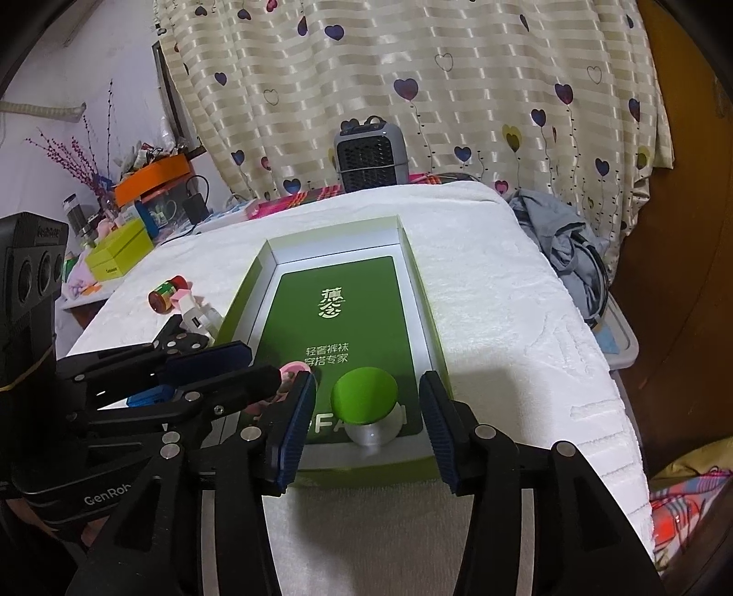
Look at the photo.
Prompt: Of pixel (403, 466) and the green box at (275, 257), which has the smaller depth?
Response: pixel (403, 466)

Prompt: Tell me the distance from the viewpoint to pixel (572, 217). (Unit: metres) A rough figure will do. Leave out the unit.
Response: 0.40

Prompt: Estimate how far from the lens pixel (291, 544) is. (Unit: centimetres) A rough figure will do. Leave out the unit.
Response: 10

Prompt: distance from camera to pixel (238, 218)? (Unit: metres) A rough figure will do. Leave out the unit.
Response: 0.53

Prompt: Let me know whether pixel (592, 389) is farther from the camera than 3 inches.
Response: yes

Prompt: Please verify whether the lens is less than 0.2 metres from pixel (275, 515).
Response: yes

